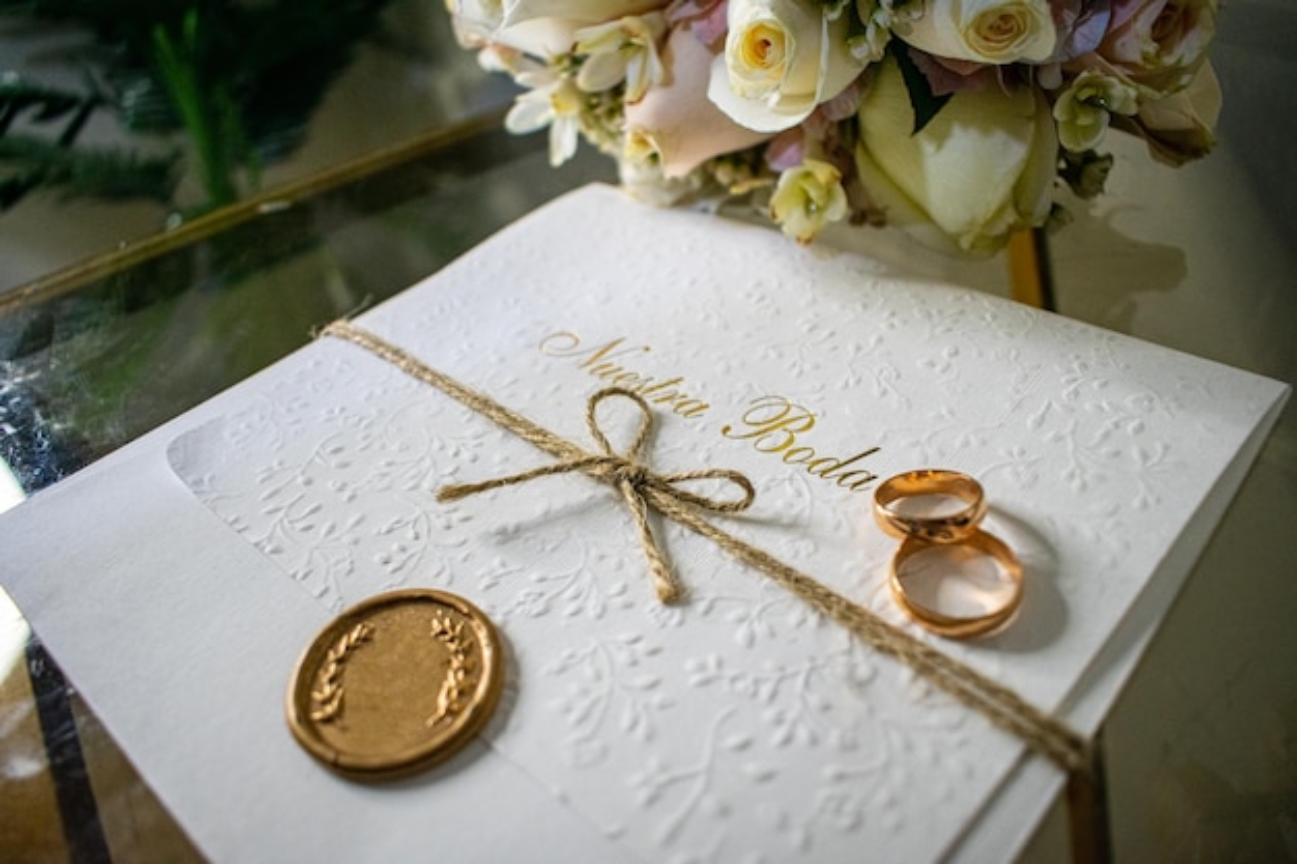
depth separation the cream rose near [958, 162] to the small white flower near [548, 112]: 0.069 metres
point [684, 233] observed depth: 0.319 metres
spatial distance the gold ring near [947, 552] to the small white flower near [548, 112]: 0.173 metres
